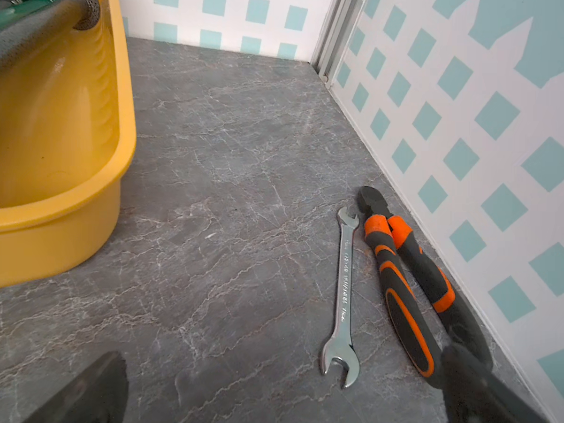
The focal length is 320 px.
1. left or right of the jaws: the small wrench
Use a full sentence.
Relative to the end effector, the small wrench falls on the right.
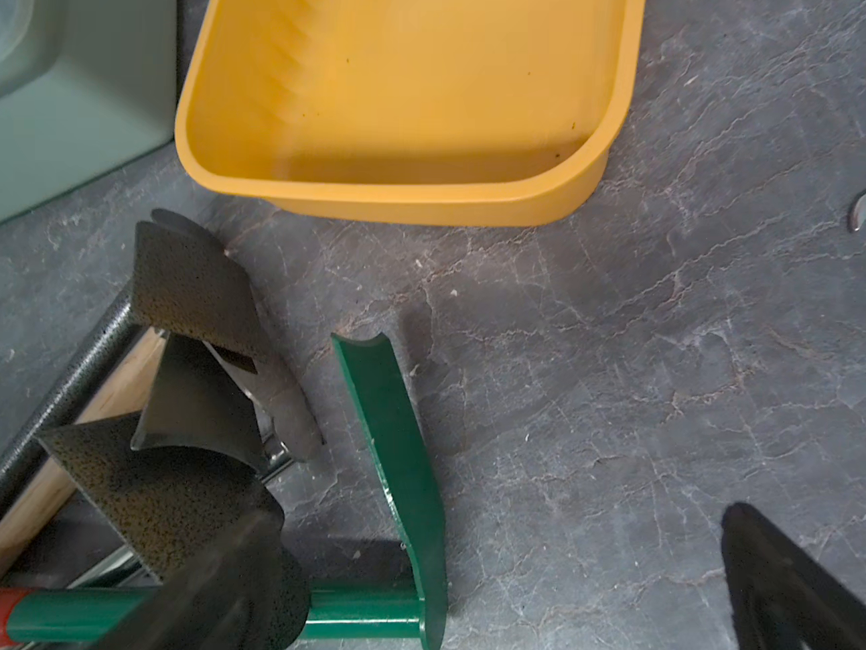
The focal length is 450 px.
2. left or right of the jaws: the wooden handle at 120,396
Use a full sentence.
Relative to the end effector, the wooden handle at 120,396 falls on the left.
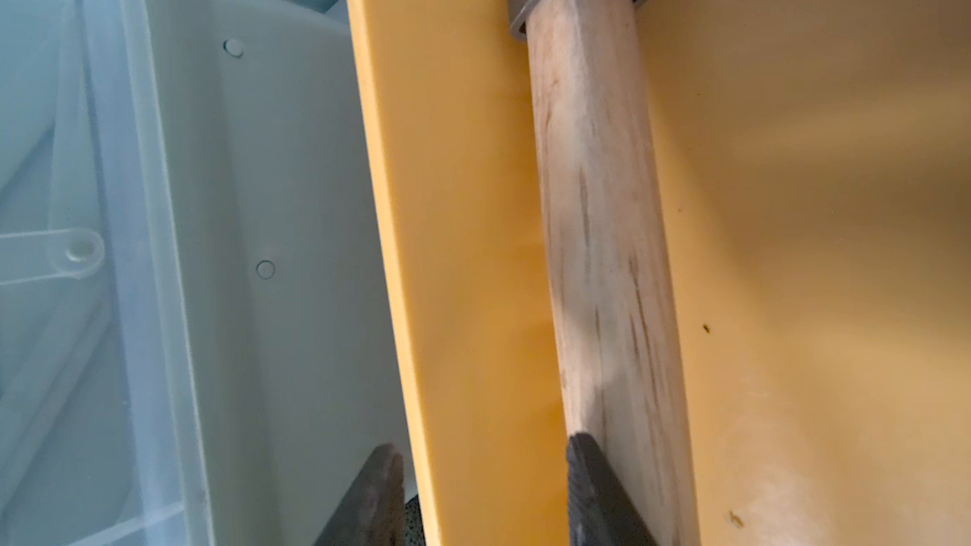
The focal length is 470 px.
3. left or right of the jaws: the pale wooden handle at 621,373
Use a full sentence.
Relative to the end effector, the pale wooden handle falls on the right.
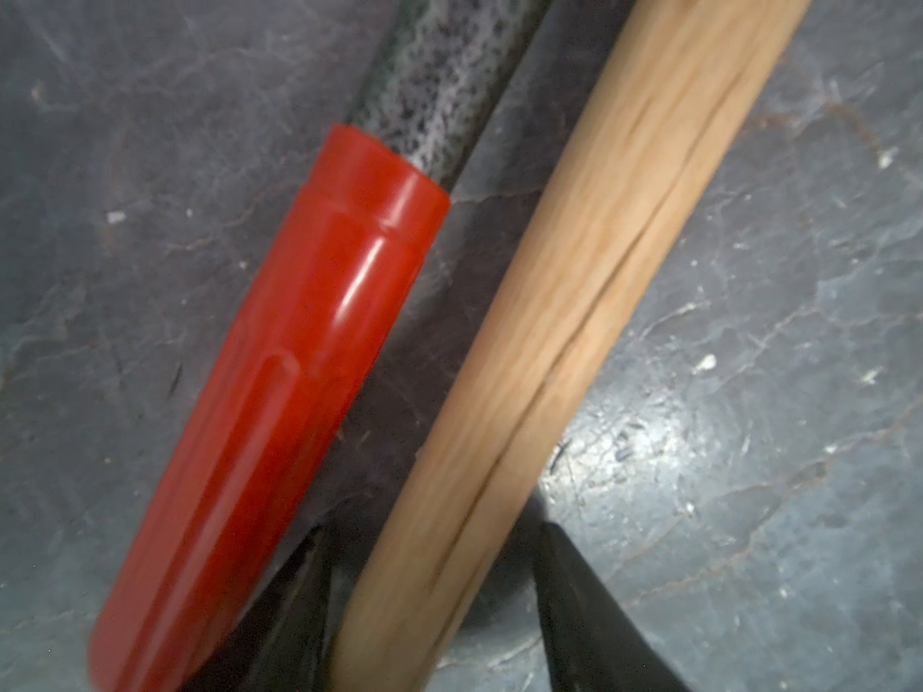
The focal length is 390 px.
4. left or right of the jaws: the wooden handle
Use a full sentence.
Relative to the end effector, the wooden handle falls on the right.
